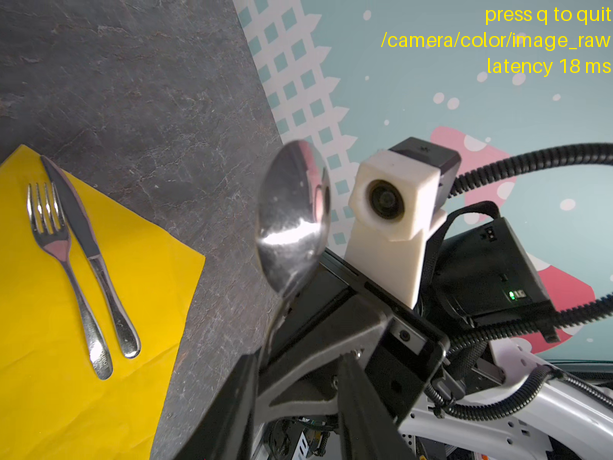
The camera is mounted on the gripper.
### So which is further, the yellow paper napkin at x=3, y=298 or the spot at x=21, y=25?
That would be the spot at x=21, y=25.

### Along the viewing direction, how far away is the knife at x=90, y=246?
The depth is 23.2 centimeters.

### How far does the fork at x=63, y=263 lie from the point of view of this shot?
21.3 centimeters from the camera.

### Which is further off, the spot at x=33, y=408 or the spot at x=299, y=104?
The spot at x=299, y=104 lies farther out.

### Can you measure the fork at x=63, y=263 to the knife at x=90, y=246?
Approximately 2.4 centimeters.

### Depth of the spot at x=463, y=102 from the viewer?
Maybe 48.1 centimeters.

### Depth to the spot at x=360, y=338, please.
Maybe 12.7 centimeters.

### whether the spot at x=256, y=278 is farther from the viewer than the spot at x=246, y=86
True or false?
false

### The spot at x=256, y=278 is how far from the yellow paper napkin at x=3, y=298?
Around 28.6 centimeters, point to point.

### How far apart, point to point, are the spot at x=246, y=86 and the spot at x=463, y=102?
I'd say 41.7 centimeters.

